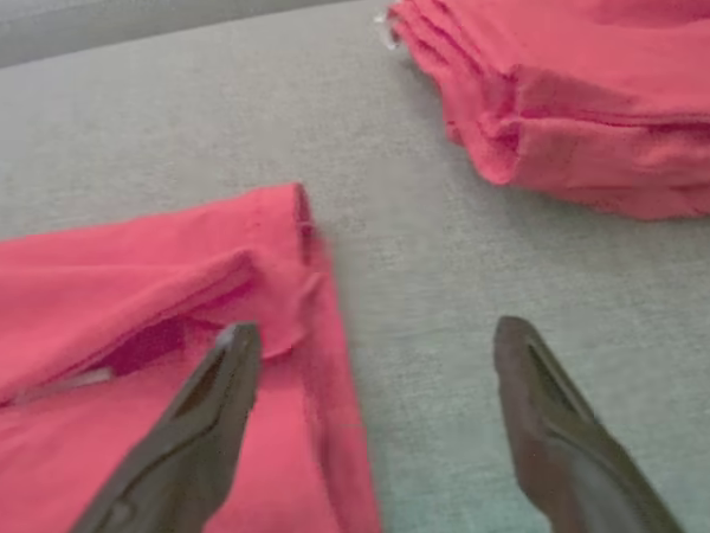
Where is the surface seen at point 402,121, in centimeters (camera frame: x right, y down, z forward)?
(2.0, -6.1, 24.6)

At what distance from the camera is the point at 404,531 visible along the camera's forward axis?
5.49 inches

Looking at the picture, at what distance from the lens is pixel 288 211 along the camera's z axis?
0.182 m

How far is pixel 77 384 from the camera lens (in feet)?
0.520

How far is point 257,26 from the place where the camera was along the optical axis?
33.5 cm

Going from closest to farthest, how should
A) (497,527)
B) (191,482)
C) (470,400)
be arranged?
(191,482)
(497,527)
(470,400)

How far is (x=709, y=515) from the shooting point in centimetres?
13.5

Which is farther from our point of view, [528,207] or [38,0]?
[38,0]

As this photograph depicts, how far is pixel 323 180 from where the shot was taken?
0.223 m

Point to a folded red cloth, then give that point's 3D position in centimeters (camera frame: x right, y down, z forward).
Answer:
[651,90], at (9.1, -5.4, 17.7)

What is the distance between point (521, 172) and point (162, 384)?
120mm

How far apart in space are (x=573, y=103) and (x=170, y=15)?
43.2cm

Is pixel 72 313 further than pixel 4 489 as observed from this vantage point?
Yes

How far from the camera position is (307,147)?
0.238 meters

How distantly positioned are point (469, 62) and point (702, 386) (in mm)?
124

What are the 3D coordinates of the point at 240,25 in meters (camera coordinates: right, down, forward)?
(-0.066, -0.139, 0.342)

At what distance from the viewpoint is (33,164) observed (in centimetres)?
25.2

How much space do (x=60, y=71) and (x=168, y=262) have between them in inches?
8.06
